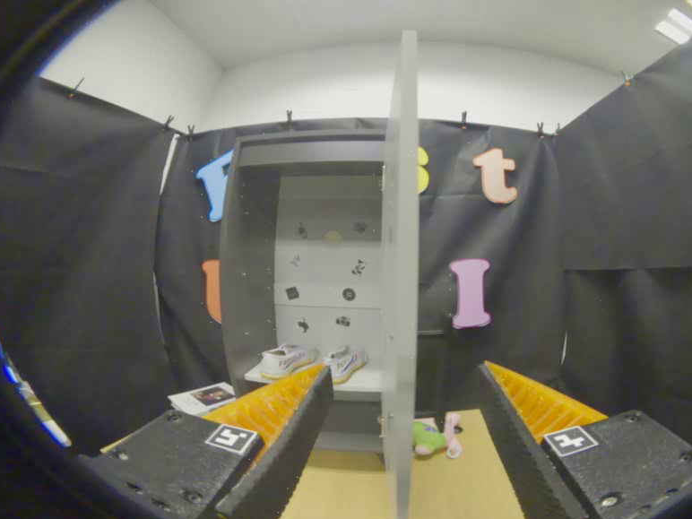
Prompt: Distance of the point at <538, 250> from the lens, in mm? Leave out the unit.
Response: 969

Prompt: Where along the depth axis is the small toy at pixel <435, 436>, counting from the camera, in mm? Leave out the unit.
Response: 642

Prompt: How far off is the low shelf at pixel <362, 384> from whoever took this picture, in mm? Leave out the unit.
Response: 629

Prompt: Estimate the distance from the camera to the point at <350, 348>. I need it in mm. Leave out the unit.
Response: 827

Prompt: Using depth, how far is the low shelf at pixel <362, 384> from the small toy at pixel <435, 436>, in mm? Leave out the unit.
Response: 313

